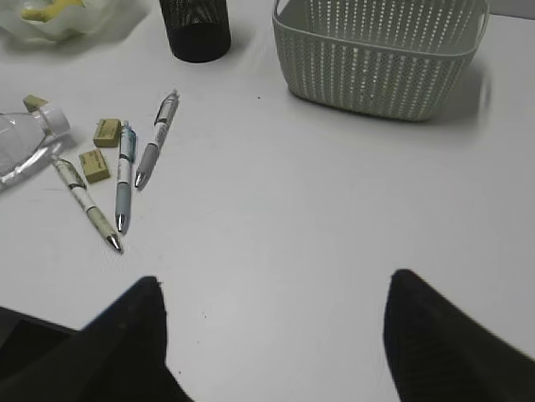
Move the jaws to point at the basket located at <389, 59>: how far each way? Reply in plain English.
Adjust 11.1 cm to the right and 2.1 cm up.
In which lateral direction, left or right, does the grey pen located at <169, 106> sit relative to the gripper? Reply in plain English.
Left, judging by the image.
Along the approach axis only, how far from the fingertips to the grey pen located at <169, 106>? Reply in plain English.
Close to 42.0 cm.
